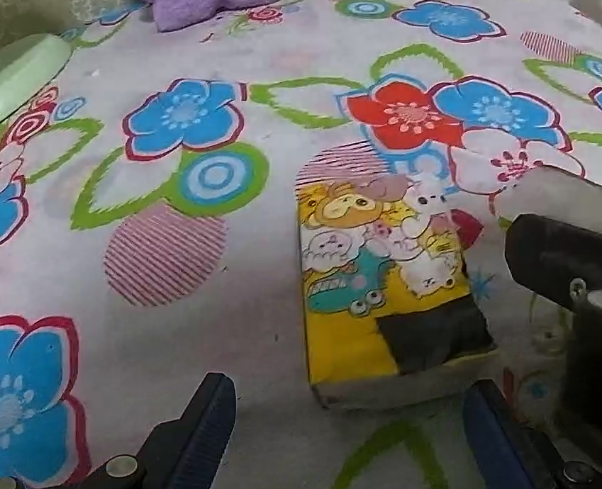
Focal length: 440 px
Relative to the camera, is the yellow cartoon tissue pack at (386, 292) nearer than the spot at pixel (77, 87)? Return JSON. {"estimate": true}
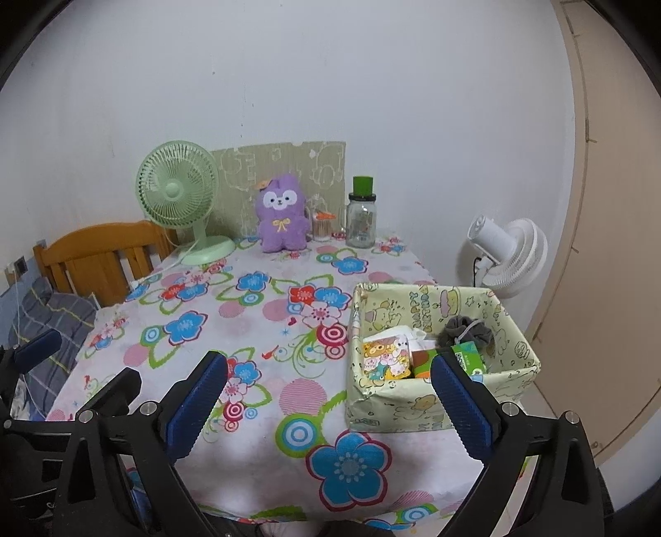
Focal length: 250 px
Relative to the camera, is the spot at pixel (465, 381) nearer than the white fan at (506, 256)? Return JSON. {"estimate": true}
